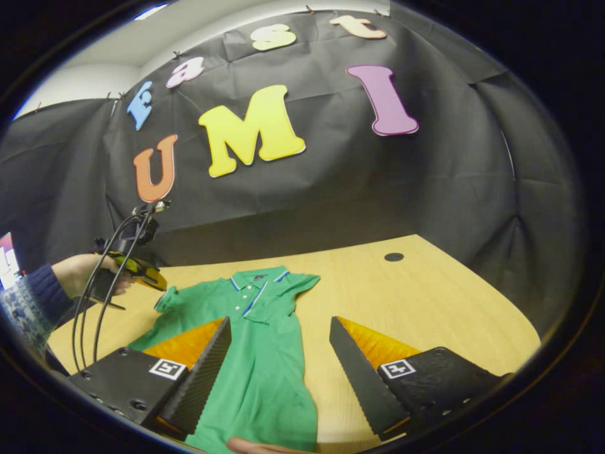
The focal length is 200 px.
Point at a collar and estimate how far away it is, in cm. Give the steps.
Location: (275, 275)
Opposite edges: (231, 282), (286, 275)
Size in the image = sqrt((286 - 231)^2 + (282 - 275)^2) = 55 px
Real size ≈ 15.2 cm
Depth = focal length * real size / size in the image = 200 * 15.2 / 55 = 55.3 cm
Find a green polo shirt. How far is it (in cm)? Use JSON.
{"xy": [266, 380], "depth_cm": 20.4}
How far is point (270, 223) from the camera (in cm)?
63.7
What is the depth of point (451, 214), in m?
0.457
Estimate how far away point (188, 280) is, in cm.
60.4
